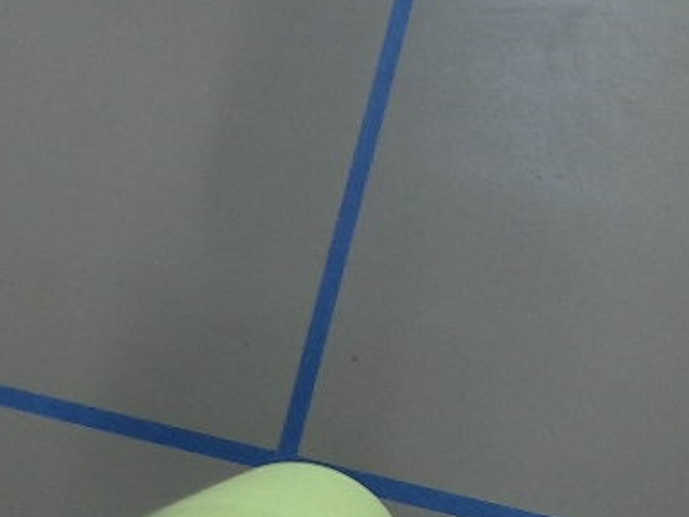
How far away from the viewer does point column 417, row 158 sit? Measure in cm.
Roughly 42.4 cm.

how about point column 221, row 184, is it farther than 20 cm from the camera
Yes.

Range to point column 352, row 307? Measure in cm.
Roughly 41.4 cm.

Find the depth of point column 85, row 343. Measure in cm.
Roughly 41.7 cm.

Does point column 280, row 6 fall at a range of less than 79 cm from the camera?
Yes.

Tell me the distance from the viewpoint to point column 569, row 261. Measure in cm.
Roughly 41.2 cm.

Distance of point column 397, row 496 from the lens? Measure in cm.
Roughly 39.8 cm.

